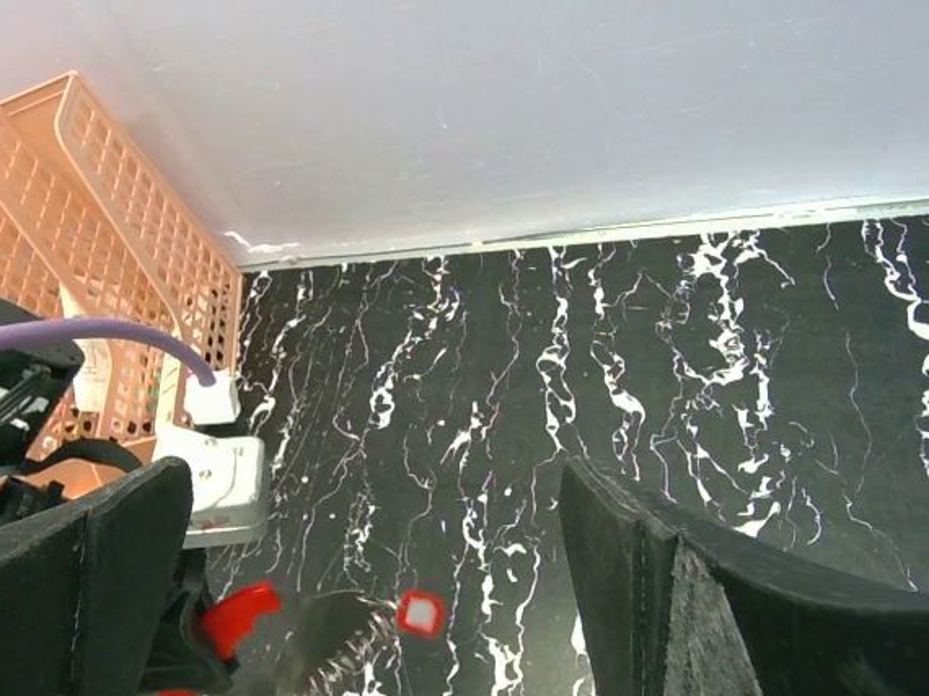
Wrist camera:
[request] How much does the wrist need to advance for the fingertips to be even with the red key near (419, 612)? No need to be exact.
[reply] It's 10 cm.
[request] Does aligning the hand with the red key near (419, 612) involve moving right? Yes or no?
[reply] yes
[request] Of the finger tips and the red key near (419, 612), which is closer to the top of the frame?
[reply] The finger tips are closer to the top edge than the red key near (419, 612).
